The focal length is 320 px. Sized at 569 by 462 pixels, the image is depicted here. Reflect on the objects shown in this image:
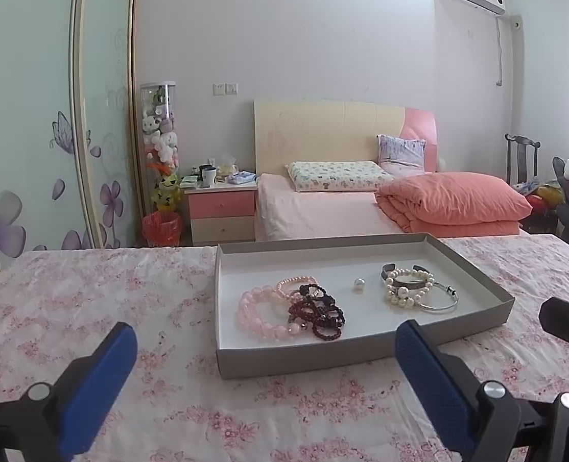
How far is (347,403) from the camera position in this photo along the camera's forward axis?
0.219 metres

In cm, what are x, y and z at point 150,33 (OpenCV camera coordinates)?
(-95.5, -146.0, 181.2)

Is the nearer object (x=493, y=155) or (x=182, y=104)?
(x=182, y=104)

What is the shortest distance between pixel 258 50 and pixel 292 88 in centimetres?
38.2

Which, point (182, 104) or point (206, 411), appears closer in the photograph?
point (206, 411)

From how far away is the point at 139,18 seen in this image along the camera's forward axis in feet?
5.732

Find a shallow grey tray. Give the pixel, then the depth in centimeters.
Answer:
(309, 363), 24.6 centimeters

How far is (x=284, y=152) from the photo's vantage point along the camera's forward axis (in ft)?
7.288

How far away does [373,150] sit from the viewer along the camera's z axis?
2.305 metres

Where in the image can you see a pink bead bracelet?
(256, 314)

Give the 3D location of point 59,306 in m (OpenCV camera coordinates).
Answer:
(-0.280, 0.094, 0.310)

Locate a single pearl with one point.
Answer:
[359, 284]

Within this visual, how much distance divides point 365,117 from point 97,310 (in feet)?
7.521

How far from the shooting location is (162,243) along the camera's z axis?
189.7cm

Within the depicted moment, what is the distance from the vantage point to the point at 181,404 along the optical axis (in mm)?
211

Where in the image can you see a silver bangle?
(440, 304)

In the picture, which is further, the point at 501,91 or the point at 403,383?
the point at 501,91

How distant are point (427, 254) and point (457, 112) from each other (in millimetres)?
2584

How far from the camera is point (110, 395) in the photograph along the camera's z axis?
7.3 cm

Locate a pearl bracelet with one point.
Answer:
(406, 296)

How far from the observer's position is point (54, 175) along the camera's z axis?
3.495 feet

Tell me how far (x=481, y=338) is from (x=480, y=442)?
0.987 ft
